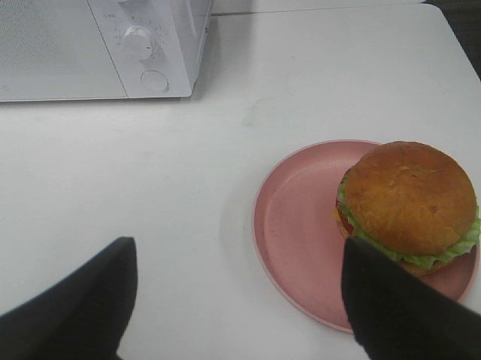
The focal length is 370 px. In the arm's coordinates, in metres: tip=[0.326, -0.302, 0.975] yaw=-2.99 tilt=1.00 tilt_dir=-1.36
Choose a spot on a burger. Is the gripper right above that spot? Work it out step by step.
Burger: pixel (409, 205)
Spot straight below the gripper: below the image
Error right in the image ≈ 0.121 m
Error up in the image ≈ 0.100 m
Image right, in the arm's axes = (cos(yaw), sin(yaw)) = (cos(-2.99), sin(-2.99)) = (-0.989, -0.151)
Image up, in the arm's axes = (-sin(yaw), cos(yaw)) = (0.151, -0.989)
Move = error right × image right + error up × image up = 0.121 × (-0.989, -0.151) + 0.100 × (0.151, -0.989) = (-0.105, -0.117) m
Goal = tip + move = (0.326, -0.302) + (-0.105, -0.117) = (0.221, -0.419) m
Length of the move = √((-0.105)² + (-0.117)²) = 0.157 m
Lined up (within 0.02 m)? 0.157 ≥ 0.02, so no
